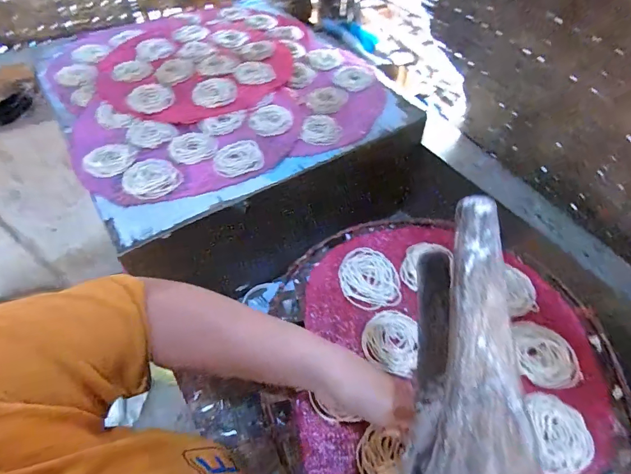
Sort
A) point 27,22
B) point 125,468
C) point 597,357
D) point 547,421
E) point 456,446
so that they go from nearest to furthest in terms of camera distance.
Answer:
point 456,446
point 125,468
point 547,421
point 597,357
point 27,22

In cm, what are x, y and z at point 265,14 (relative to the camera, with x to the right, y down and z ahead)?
(-11.2, -49.9, 85.5)

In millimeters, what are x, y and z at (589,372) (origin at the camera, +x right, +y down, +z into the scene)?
(298, 147, 406)

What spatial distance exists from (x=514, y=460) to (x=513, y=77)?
71.3 cm

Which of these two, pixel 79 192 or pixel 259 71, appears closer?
pixel 259 71

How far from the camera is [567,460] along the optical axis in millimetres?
349

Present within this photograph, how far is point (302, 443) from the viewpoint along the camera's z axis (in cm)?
36.7

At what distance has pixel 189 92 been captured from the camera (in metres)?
0.652

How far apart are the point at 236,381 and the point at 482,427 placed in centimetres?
48.5

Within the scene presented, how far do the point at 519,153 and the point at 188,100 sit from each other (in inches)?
24.70

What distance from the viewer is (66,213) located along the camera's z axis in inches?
45.96

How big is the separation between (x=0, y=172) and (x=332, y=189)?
987 mm

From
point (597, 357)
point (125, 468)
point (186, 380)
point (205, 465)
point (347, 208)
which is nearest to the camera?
point (125, 468)

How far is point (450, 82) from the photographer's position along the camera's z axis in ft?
3.190

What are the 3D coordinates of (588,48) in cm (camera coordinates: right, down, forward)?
(40.8, -28.1, 55.7)

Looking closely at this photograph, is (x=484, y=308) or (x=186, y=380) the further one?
(x=186, y=380)

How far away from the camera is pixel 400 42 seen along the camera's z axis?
108.2 centimetres

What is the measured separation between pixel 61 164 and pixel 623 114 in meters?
1.273

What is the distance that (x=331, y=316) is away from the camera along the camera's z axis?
1.466ft

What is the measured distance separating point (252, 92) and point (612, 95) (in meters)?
0.566

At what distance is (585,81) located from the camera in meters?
0.581

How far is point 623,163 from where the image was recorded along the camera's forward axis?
580 millimetres

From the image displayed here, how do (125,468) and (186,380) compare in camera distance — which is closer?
(125,468)
